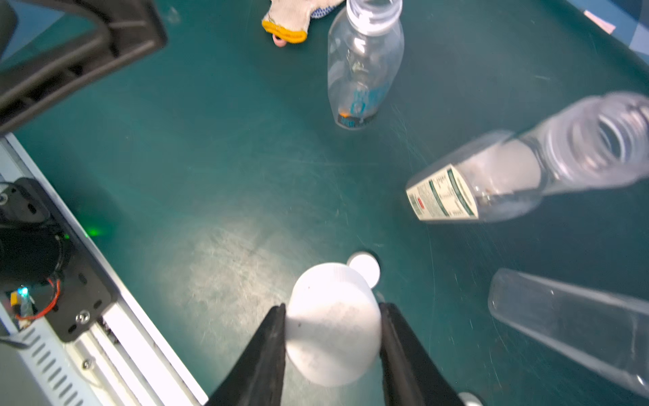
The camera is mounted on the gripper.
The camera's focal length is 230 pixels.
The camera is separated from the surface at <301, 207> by 29.9 cm.
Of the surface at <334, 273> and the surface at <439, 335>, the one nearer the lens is the surface at <334, 273>.
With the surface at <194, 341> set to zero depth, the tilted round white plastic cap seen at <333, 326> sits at -19.1 cm.
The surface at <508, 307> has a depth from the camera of 25.6 cm.
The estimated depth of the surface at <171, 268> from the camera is 28.4 cm.
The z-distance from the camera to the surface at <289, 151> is 31.1 cm.
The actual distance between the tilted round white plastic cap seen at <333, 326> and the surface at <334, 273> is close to 1.7 cm.
